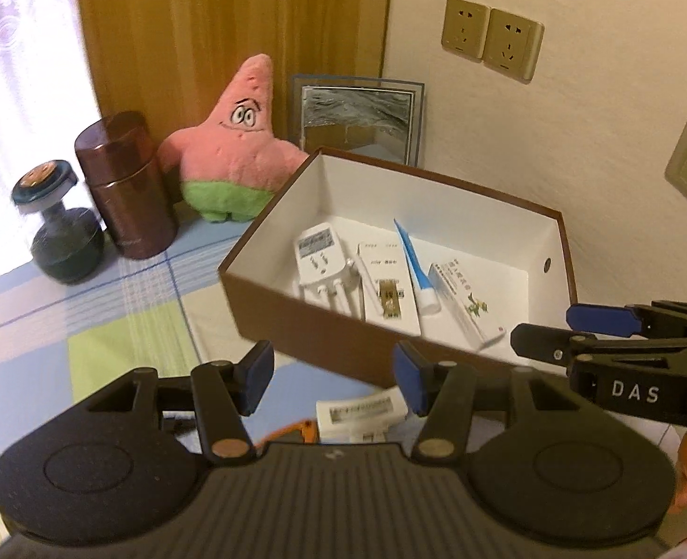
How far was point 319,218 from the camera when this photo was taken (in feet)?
1.71

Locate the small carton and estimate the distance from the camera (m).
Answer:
[359, 415], 0.314 m

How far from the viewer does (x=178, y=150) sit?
43.5 centimetres

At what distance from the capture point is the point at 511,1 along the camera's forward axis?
0.31 metres

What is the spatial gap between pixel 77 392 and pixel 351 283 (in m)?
0.36

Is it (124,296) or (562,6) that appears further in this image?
(124,296)

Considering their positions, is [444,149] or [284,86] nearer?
[284,86]

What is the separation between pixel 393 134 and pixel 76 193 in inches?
19.93

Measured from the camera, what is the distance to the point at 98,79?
330 mm

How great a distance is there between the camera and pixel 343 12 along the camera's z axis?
46.0 centimetres

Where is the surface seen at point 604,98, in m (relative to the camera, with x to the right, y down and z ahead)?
(0.307, -0.204, 0.282)

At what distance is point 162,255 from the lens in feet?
1.51

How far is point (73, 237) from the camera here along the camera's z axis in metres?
0.38

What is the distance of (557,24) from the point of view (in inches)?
11.08

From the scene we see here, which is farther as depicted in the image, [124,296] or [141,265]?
[141,265]

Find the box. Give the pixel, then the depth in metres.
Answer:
[344, 339], 0.304 metres

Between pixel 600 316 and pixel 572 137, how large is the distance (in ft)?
0.95

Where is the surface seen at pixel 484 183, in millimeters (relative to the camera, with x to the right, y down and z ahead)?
(224, -150, 511)

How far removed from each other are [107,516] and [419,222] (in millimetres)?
486
